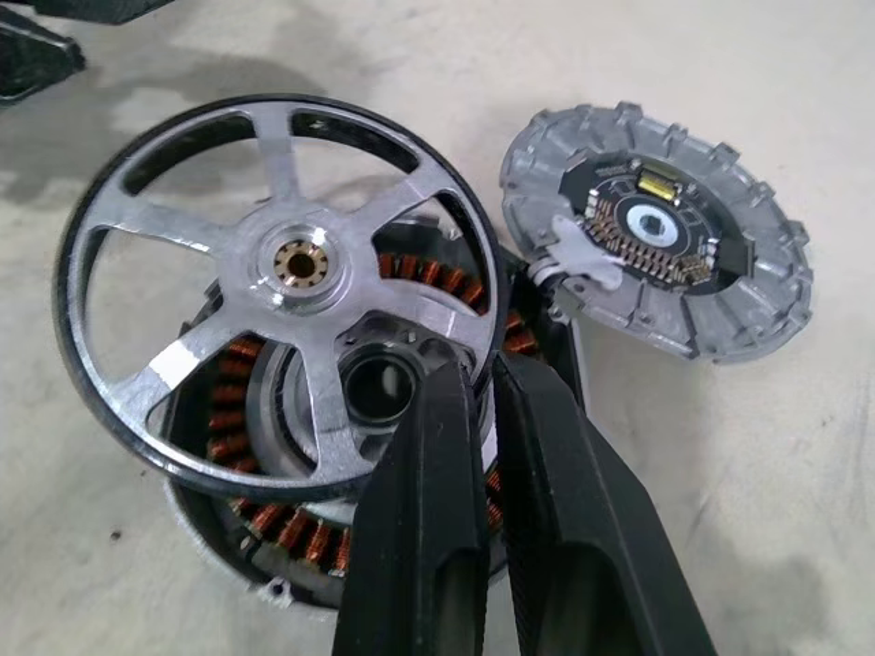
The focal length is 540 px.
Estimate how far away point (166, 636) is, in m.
0.115
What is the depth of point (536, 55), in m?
0.213
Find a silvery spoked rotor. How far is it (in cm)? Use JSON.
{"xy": [275, 261], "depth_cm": 9.7}
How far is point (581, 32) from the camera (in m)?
0.221
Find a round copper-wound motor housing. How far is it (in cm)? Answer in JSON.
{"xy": [275, 548], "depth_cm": 11.2}
